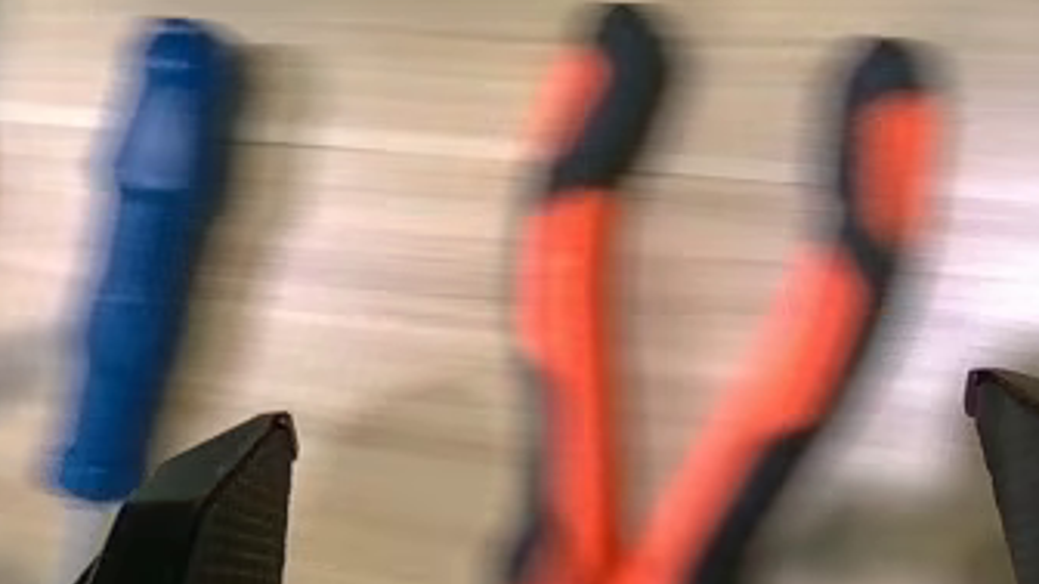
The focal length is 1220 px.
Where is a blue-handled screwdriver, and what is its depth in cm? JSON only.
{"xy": [183, 78], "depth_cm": 21.1}
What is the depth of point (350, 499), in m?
0.211
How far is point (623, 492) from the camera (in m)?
0.189
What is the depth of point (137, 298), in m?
0.215
